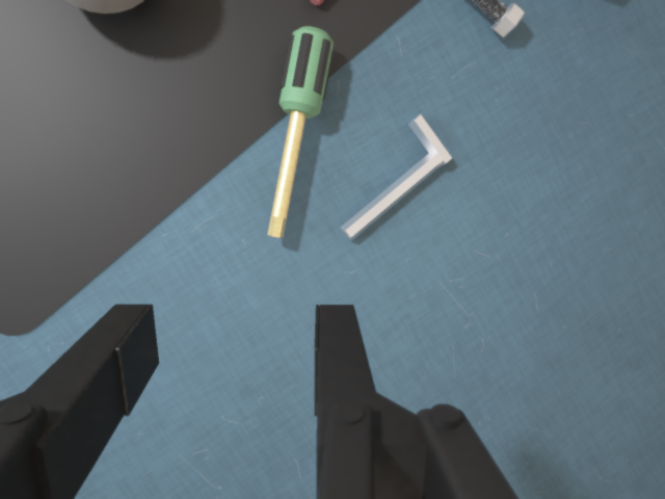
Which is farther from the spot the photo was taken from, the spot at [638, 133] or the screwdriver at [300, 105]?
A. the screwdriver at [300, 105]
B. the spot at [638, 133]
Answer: B
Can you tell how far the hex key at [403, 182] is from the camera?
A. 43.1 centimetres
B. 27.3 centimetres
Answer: B
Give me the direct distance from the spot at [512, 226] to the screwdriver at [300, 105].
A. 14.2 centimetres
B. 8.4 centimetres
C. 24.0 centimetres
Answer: A
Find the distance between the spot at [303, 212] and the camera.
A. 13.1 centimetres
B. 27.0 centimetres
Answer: B
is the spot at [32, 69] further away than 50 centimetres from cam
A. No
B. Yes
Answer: A
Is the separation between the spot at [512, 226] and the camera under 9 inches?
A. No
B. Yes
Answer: A
